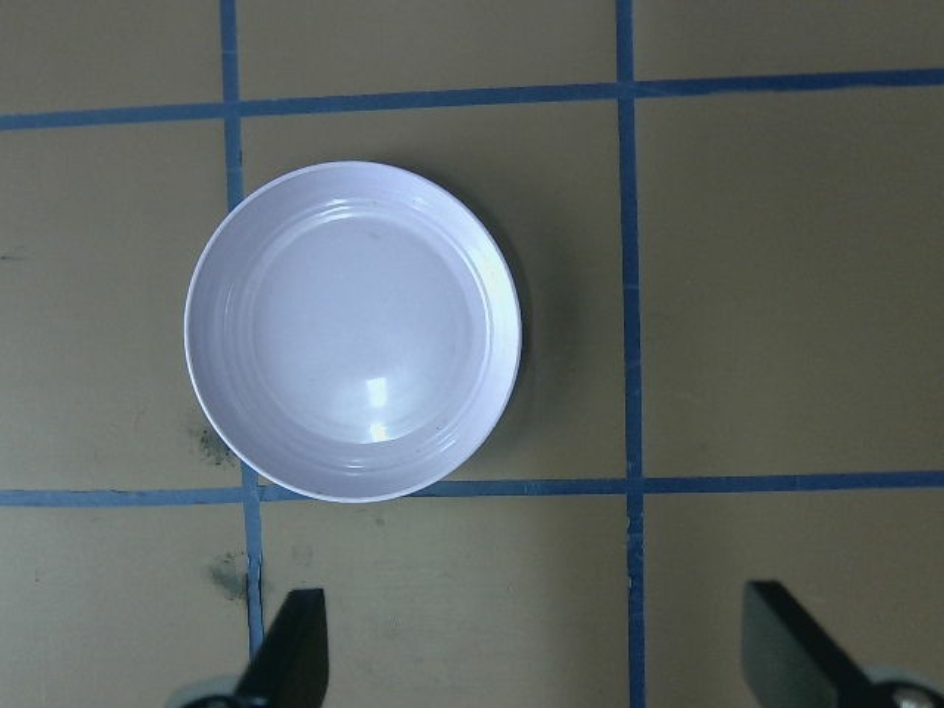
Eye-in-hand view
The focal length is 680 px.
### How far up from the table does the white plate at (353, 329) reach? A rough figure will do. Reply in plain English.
It stands 1 inch high.

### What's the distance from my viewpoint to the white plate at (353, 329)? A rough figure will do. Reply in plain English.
17 inches, roughly.

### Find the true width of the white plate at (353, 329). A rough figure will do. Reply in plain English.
The white plate at (353, 329): about 8 inches.

